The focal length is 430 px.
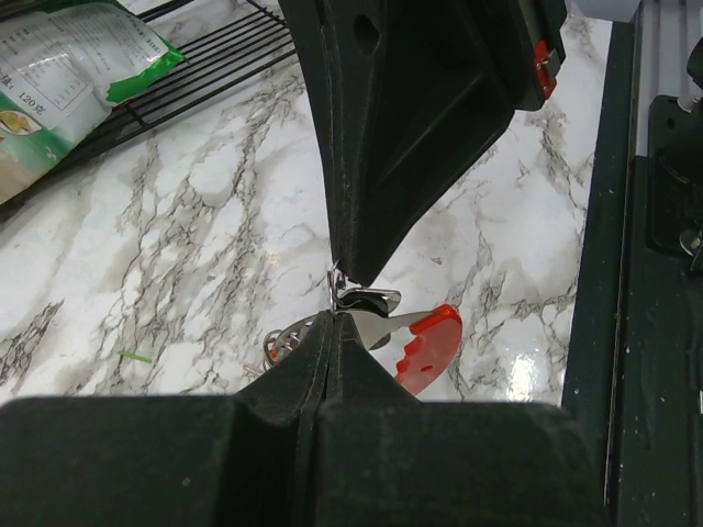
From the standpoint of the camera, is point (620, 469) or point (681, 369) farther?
point (681, 369)

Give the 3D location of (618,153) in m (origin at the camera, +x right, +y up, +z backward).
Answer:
(0.255, 0.111, -0.410)

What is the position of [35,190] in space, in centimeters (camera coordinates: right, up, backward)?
(-30.1, 7.4, -40.2)

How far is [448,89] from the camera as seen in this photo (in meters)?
0.136

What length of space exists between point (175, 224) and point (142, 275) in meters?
0.054

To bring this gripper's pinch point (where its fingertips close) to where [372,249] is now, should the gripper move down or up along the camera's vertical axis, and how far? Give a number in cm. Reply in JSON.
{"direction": "up", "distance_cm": 2.5}

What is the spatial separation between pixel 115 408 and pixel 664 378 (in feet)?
1.166

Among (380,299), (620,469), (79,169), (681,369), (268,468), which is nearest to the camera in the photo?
(268,468)

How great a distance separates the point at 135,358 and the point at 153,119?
0.263 meters

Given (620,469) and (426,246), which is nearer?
(620,469)

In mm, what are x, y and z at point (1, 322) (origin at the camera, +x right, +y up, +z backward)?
(-273, -41, -330)

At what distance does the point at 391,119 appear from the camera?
13.0cm

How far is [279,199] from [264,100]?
0.473ft

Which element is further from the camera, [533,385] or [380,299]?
[533,385]

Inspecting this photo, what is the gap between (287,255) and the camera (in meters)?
0.355

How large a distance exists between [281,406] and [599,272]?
0.341 m

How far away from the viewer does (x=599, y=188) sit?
38.8 centimetres

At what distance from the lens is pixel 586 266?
345mm

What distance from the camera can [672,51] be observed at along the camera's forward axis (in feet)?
1.607

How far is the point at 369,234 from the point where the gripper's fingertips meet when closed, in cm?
3.3

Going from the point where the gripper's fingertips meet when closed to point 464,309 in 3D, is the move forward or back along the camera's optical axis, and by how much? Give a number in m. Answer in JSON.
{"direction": "forward", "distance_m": 0.176}

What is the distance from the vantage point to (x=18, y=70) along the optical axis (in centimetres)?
33.9

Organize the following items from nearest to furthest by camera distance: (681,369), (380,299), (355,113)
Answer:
(355,113) → (380,299) → (681,369)

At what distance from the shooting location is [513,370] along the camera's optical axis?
300 mm

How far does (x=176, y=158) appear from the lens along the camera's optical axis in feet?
1.376

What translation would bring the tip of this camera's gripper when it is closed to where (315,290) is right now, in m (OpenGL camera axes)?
(-0.024, 0.002, -0.188)

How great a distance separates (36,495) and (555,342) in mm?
328
